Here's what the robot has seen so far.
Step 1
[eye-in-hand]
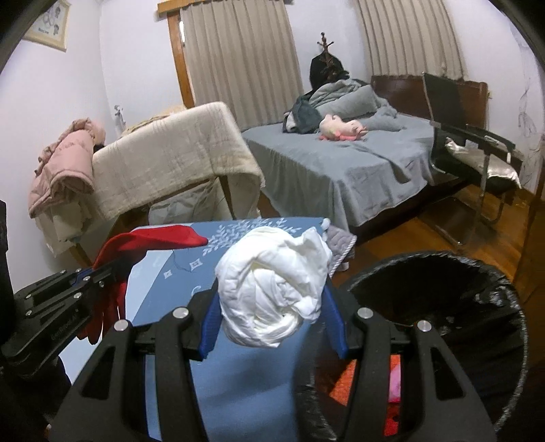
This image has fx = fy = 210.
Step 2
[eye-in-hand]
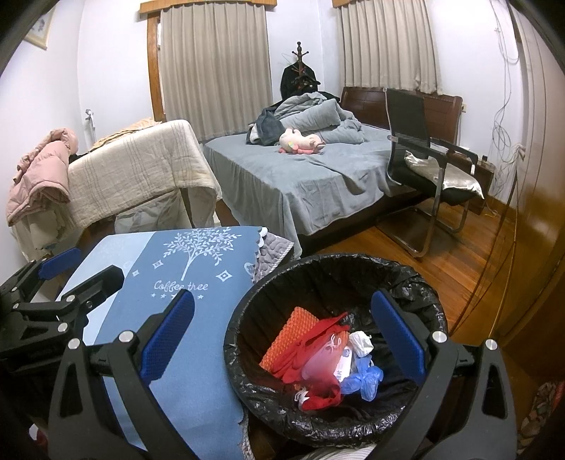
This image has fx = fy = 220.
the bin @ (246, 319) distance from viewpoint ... 32 centimeters
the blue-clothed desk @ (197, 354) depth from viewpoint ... 28 centimeters
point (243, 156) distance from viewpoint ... 139 centimeters
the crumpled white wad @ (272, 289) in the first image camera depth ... 10 centimeters
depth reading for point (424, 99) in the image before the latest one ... 162 centimeters
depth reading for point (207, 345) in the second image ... 29 centimeters
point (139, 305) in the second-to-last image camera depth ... 31 centimeters
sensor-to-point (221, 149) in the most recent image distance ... 170 centimeters
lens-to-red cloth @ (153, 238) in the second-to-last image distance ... 15 centimeters
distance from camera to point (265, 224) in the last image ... 116 centimeters
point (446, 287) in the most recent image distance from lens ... 88 centimeters
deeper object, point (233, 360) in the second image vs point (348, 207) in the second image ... point (348, 207) in the second image
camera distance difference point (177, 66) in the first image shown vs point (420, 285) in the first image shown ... 154 centimeters
